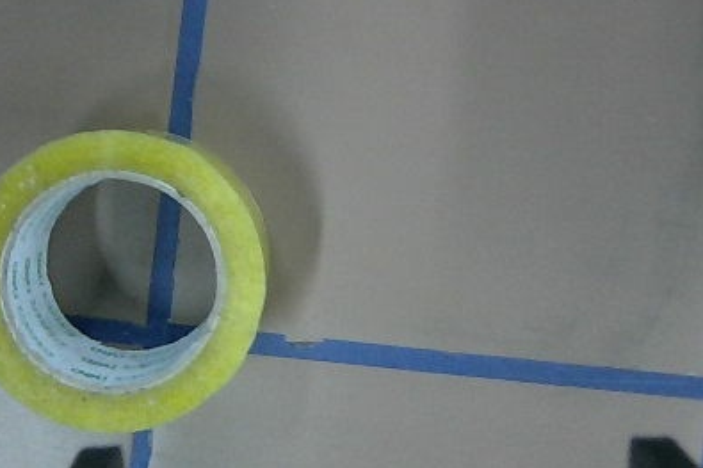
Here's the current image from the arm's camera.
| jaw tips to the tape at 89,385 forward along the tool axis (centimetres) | 14 |
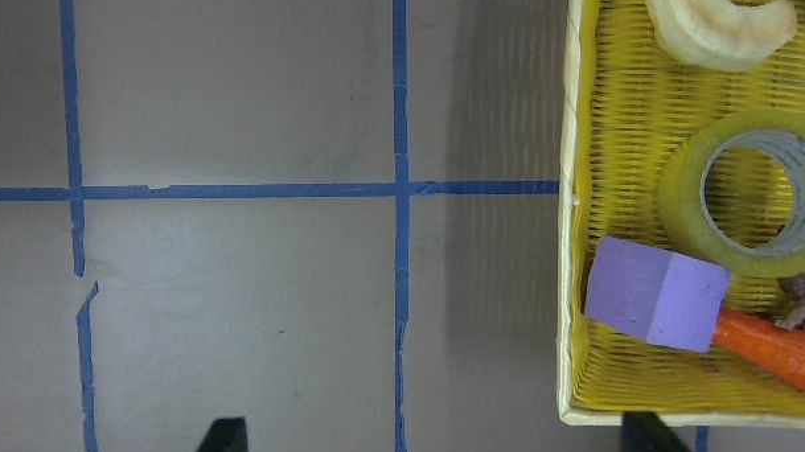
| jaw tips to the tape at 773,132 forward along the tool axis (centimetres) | 25 |
